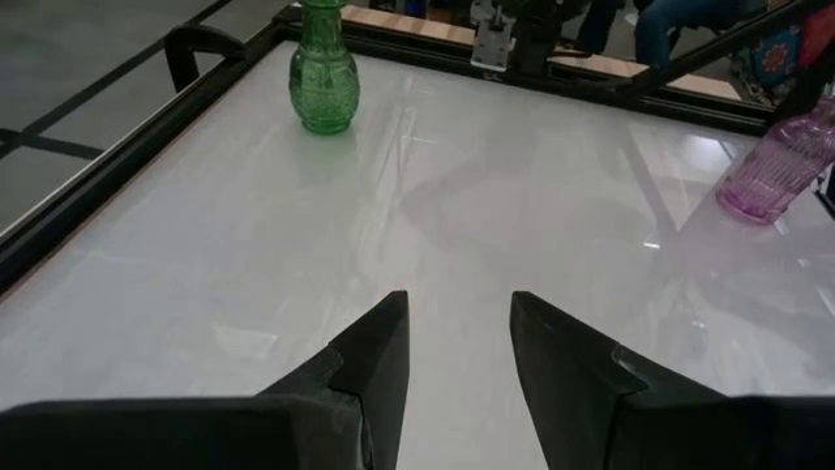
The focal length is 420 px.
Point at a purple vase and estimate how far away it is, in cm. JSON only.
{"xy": [770, 170], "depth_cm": 42.5}
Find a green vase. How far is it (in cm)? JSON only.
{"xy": [322, 85], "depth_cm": 42.4}
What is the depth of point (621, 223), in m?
0.427
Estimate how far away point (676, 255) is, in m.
0.406
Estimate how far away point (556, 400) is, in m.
0.078
